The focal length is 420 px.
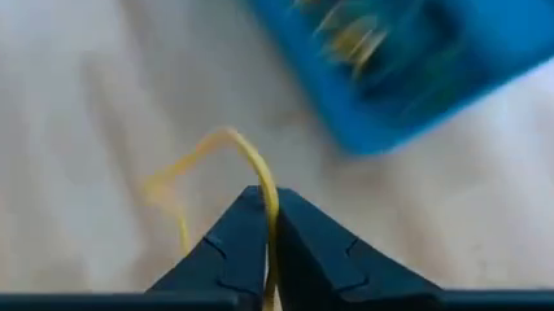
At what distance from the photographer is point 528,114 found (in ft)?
1.160

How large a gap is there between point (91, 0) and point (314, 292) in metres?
0.315

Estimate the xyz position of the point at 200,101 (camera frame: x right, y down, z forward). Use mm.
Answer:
(-57, -40, 307)

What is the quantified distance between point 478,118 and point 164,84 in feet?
0.800

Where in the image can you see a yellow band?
(210, 165)

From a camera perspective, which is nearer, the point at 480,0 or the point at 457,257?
the point at 457,257

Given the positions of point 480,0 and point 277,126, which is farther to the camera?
point 480,0

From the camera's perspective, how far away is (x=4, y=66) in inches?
11.26

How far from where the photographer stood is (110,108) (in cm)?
29.4

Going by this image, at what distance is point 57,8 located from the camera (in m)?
0.303

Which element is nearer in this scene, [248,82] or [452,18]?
[248,82]

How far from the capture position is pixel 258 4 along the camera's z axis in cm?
32.5

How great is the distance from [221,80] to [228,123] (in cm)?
3.4

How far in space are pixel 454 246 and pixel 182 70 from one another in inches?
9.24

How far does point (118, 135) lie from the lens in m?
0.291

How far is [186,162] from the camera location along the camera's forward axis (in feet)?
0.969

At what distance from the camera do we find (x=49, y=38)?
0.297m

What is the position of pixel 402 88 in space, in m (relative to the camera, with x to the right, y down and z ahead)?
(0.095, -0.052, 0.333)
